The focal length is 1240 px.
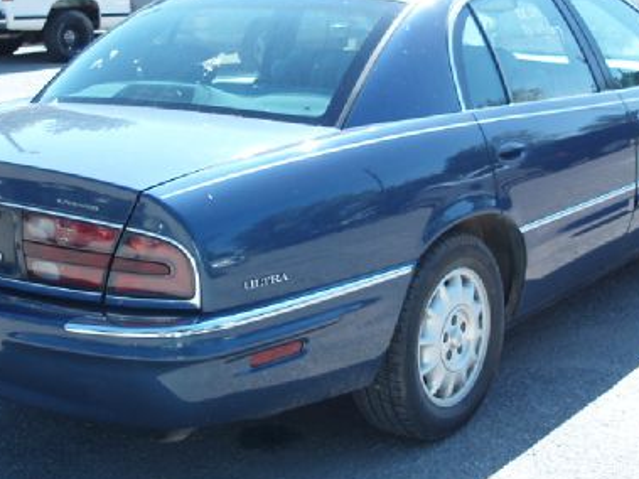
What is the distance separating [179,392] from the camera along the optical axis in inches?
133

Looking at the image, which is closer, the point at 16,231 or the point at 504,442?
the point at 16,231

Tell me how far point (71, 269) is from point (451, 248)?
128 centimetres

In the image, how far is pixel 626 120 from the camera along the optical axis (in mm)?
5203

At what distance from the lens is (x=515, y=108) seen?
15.0ft

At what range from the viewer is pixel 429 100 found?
421 centimetres

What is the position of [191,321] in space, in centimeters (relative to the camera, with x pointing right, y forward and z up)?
(-35, 337, -22)

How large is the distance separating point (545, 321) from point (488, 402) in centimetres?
110

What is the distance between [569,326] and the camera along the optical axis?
18.4ft

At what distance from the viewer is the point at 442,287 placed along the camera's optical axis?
4141 millimetres

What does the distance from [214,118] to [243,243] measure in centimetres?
77

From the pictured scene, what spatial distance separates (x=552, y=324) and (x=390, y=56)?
1.95 metres

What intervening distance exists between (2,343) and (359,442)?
1344 mm

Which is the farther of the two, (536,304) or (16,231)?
(536,304)

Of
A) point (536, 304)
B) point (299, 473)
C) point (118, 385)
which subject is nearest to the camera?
point (118, 385)

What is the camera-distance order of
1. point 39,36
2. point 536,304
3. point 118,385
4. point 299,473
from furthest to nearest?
point 39,36 > point 536,304 > point 299,473 > point 118,385

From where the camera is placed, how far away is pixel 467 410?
436 centimetres

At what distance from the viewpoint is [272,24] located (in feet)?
14.8

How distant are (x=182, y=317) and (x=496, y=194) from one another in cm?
140

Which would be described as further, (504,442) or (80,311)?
(504,442)

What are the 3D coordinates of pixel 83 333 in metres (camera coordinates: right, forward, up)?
(-0.64, 3.40, -0.25)

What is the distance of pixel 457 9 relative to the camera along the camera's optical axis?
4.52 meters

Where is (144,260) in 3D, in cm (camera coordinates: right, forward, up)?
(-48, 340, -6)
